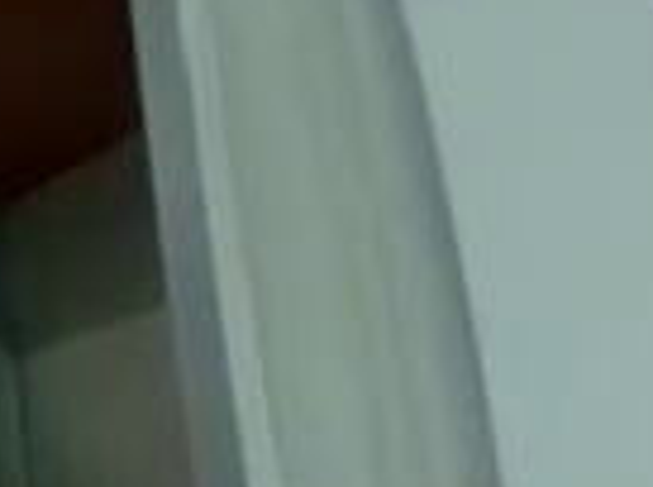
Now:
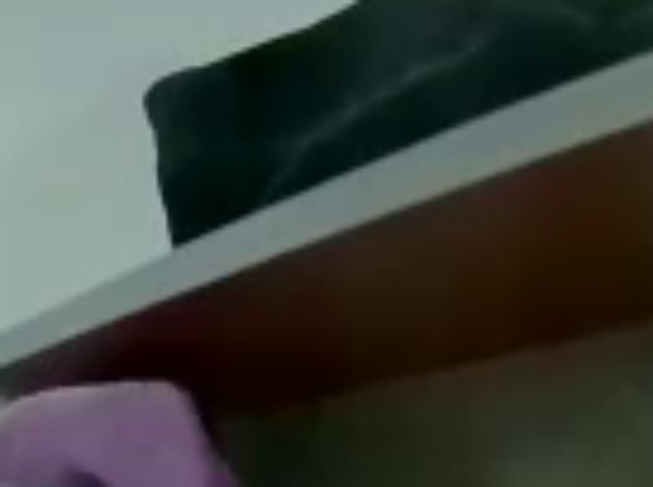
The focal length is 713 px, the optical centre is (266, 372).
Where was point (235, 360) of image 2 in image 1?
out of view
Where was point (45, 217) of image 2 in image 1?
out of view
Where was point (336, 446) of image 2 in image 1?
[57, 221]
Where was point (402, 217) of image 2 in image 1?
out of view
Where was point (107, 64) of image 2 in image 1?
out of view
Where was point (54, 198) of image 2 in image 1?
out of view
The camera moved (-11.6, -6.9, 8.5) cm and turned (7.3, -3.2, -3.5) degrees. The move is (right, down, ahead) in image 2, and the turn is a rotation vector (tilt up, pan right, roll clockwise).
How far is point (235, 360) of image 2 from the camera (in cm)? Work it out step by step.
Match in image 1: out of view, so can't triangulate
Estimated depth ≈ 23.7 cm
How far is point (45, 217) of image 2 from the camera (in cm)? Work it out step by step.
Match in image 1: out of view, so can't triangulate
Estimated depth ≈ 47.4 cm
